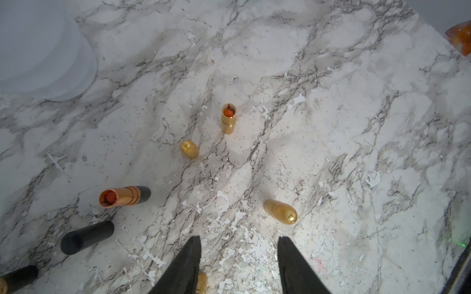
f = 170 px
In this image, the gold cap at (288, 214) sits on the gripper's right.
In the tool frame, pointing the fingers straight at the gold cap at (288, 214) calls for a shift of 4.8 centimeters right and 3.3 centimeters down.
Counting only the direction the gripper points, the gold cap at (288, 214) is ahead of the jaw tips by 5.0 centimeters.
